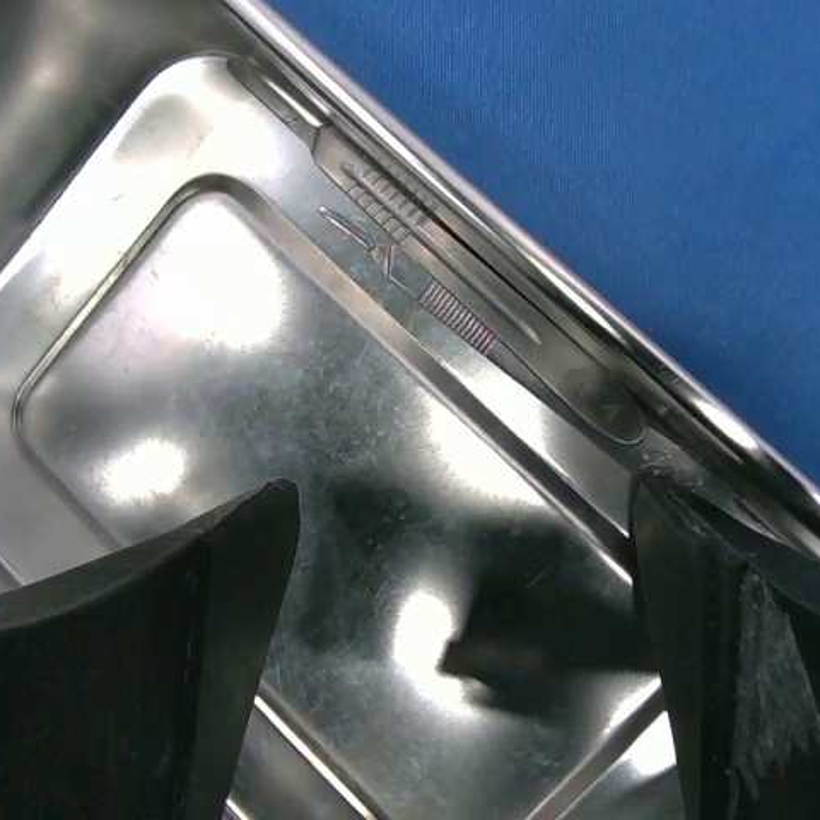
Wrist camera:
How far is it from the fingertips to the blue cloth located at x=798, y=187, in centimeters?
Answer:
The gap is 9.9 centimeters.
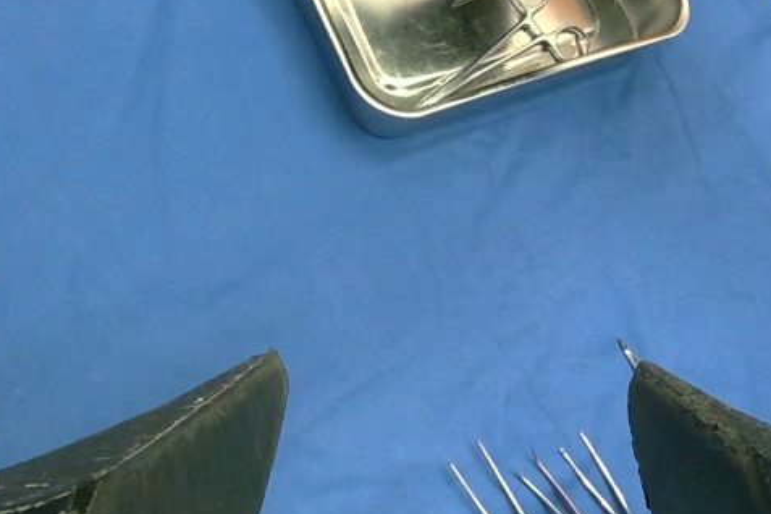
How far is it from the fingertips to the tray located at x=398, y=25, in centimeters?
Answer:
The gap is 29.8 centimeters.
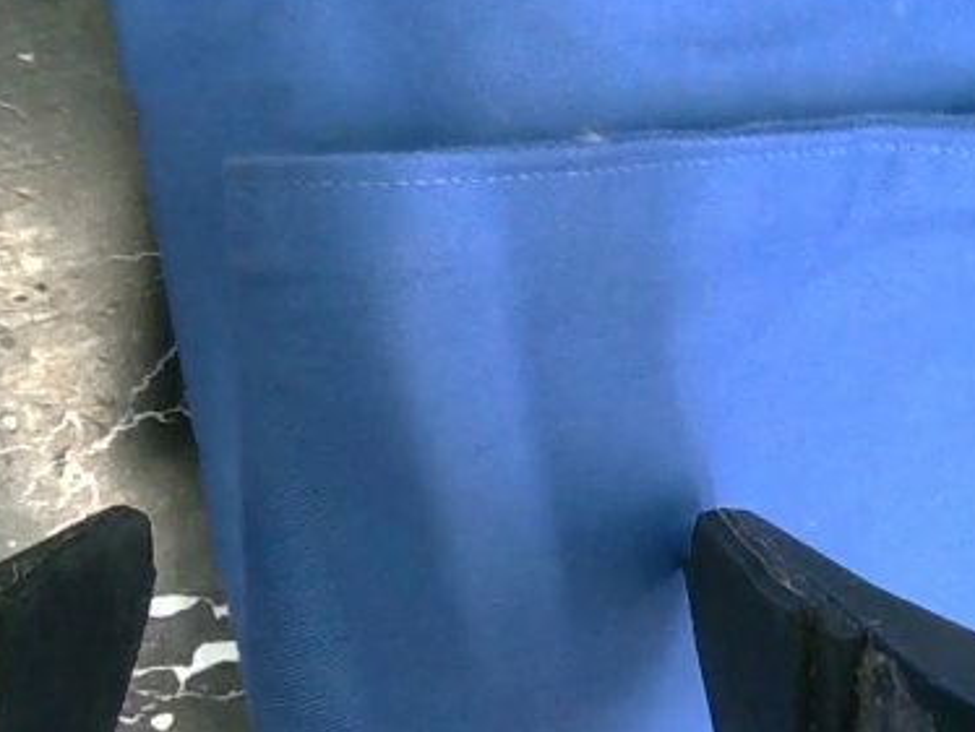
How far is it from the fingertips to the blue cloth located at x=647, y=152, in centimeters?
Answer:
The gap is 6.1 centimeters.
